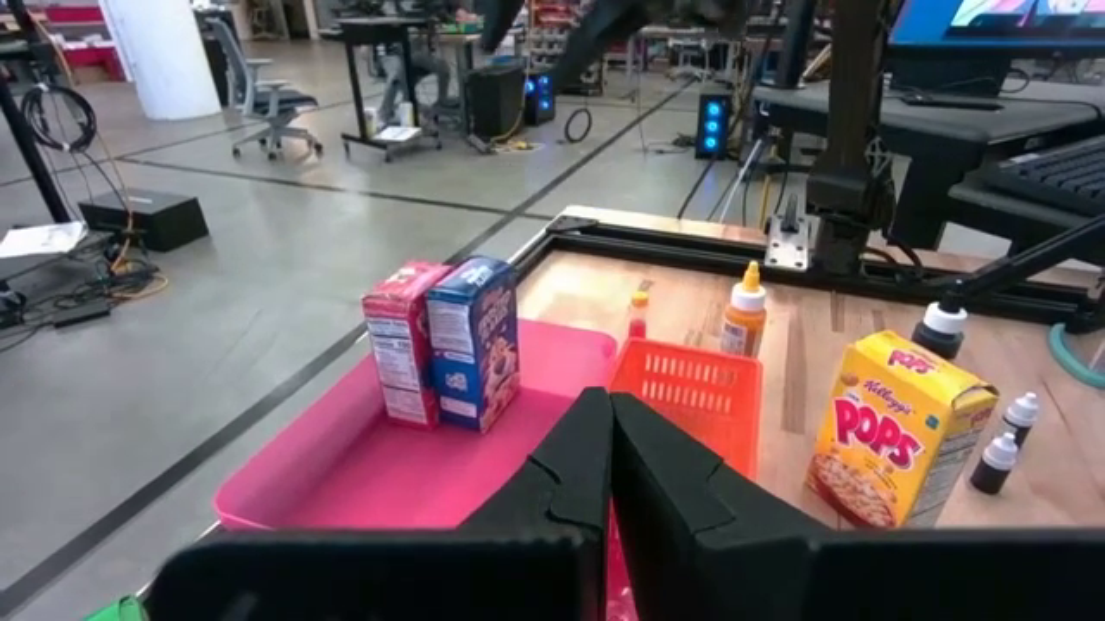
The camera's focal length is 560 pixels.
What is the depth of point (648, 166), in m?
4.062
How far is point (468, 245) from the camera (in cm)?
290.3
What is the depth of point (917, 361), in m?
0.329
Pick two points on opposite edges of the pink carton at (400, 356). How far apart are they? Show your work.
Actual span ≈ 13.0 cm
Endpoints: (395, 418), (410, 262)
Span in the image = √((410 − 395)² + (418 − 262)²) = 157 px
